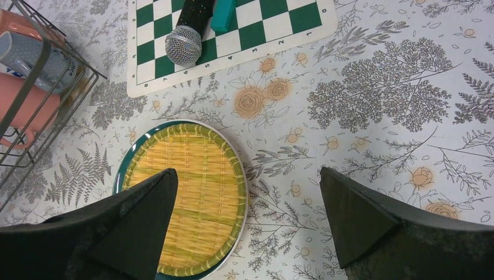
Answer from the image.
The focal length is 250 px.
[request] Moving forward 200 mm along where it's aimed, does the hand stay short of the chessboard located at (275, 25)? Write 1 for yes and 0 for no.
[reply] 1
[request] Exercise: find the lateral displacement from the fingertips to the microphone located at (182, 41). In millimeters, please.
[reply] 88 mm left
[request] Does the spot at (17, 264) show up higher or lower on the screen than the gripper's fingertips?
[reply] lower
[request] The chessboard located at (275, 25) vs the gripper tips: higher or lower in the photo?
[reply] higher
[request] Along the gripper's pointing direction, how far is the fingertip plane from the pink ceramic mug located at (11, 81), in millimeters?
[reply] 221 mm
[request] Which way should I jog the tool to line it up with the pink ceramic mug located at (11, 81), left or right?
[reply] left
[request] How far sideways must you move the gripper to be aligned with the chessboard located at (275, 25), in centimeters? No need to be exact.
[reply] 4 cm right
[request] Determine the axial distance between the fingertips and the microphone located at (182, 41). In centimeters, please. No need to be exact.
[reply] 24 cm
